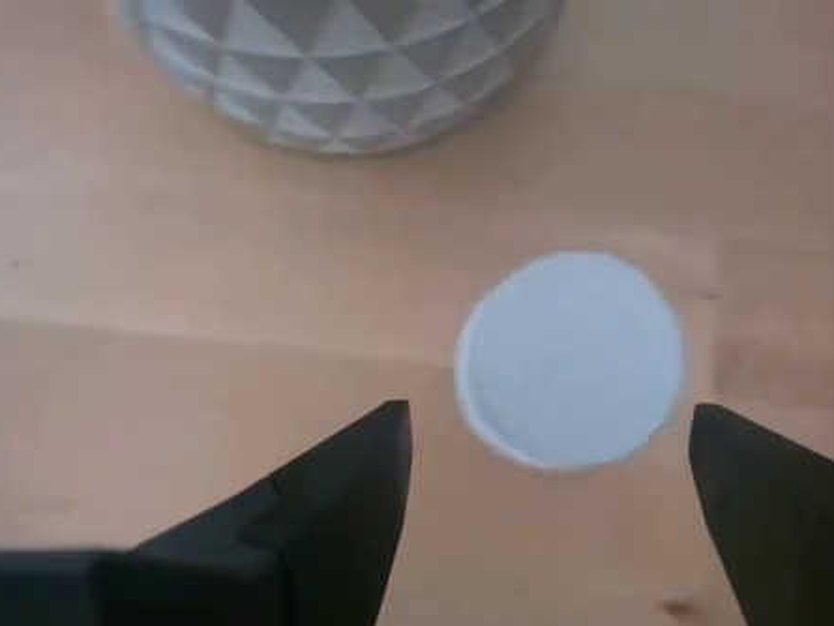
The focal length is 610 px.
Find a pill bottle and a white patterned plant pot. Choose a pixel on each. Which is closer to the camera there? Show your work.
Pill bottle: pixel (572, 360), depth ≈ 9.8 cm
White patterned plant pot: pixel (343, 68), depth ≈ 12.8 cm
Depths: 9.8 < 12.8
Answer: pill bottle
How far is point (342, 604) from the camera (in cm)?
7.2
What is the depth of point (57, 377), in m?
0.160
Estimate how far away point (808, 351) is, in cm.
16.8
